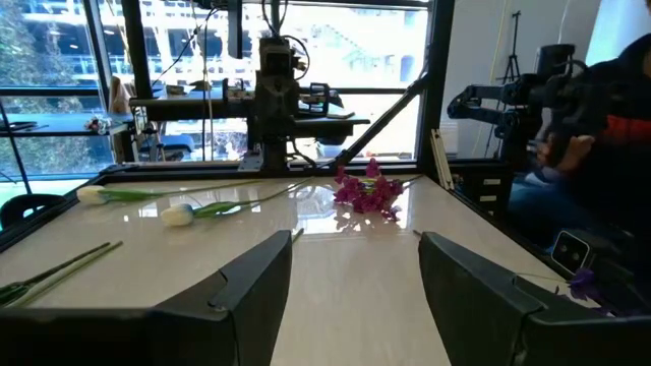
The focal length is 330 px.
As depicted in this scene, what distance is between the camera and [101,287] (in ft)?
1.249

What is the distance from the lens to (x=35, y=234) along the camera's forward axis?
49.0 centimetres

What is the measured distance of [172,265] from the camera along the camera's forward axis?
0.428 m

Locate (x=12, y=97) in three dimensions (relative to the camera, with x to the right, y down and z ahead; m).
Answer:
(-2.704, -0.763, 2.794)

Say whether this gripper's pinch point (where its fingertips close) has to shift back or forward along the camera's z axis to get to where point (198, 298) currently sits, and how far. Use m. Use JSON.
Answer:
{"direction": "back", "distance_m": 0.049}

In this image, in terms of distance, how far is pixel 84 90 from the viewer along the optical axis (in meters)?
2.847

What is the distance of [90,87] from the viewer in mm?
2847

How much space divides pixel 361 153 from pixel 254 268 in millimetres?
793

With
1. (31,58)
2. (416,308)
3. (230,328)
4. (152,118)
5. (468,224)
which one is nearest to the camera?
(230,328)

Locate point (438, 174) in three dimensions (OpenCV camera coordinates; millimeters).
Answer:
(255, -27, 760)

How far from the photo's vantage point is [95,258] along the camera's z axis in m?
0.434

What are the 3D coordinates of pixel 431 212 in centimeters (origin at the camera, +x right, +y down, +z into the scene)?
(19.0, 4.9, 60.6)

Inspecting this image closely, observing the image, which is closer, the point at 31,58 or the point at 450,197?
the point at 450,197

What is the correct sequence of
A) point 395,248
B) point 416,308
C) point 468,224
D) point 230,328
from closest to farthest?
point 230,328
point 416,308
point 395,248
point 468,224

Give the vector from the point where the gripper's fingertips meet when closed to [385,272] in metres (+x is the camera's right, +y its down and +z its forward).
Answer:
(0.063, 0.093, 0.317)

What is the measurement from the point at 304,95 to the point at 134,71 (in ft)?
2.355

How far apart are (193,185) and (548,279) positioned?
65.2 centimetres

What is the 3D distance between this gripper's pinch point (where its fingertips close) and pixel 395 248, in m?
0.393

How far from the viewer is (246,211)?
23.27 inches

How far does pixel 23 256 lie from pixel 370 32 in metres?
3.072

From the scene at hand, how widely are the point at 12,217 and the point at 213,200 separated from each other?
0.297 metres

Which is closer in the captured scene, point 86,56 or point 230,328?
point 230,328

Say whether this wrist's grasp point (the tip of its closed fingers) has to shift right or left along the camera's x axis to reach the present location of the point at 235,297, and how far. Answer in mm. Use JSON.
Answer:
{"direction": "left", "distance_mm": 27}

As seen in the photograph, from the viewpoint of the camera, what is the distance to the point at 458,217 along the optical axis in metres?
0.588

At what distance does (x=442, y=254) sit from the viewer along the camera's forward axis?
8.8 centimetres

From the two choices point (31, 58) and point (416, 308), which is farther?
point (31, 58)

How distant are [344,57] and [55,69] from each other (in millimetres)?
2497
